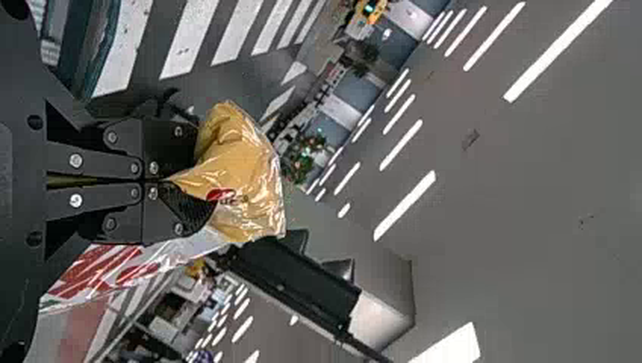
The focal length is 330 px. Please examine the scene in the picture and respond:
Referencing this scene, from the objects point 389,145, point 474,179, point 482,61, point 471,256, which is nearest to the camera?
point 471,256

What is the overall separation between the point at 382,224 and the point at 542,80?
2532 millimetres

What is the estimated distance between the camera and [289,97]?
343.73 inches

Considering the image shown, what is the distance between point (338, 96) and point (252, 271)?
13.094 m

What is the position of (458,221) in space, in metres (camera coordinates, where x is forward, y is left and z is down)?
(3.057, -1.277, 0.389)

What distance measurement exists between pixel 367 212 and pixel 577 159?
145.32 inches

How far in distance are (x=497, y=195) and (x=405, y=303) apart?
47.38 inches

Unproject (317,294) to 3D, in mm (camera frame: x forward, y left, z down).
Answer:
(1829, 22, 638)

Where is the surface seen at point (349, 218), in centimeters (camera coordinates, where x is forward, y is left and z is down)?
(649.6, -54.9, 76.2)

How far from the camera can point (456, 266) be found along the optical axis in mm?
2675

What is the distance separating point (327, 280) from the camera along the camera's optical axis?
1834 mm

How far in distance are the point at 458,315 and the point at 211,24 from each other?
2858 mm

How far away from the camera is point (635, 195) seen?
1715 millimetres

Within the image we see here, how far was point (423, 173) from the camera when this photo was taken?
4.535 meters

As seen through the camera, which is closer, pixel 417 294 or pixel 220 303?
pixel 417 294

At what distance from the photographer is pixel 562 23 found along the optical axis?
3606mm

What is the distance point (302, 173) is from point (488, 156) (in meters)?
7.830

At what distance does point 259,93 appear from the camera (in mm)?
5382

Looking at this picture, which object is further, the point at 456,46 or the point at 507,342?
the point at 456,46

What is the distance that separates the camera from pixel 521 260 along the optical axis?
2.112 meters

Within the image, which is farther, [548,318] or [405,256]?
[405,256]

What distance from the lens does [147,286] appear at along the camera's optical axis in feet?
22.273

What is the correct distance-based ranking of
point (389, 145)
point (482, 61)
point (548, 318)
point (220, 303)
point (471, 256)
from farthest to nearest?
point (220, 303) → point (389, 145) → point (482, 61) → point (471, 256) → point (548, 318)
